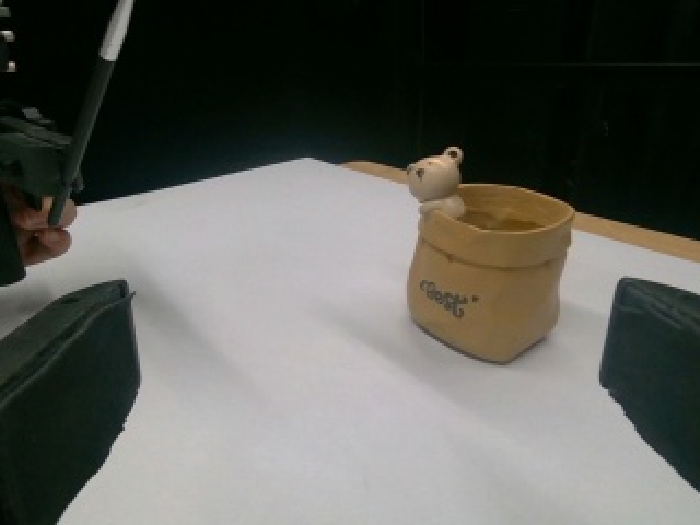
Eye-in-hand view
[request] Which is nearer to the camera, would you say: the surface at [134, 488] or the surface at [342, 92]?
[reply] the surface at [134, 488]
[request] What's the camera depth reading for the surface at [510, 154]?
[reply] 165.2 centimeters
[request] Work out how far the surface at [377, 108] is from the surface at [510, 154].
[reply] 48.6 centimeters
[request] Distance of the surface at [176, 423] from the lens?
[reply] 22.1 centimeters
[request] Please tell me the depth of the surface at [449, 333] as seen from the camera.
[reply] 26.2 centimeters
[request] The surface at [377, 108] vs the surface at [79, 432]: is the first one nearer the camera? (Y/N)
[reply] N
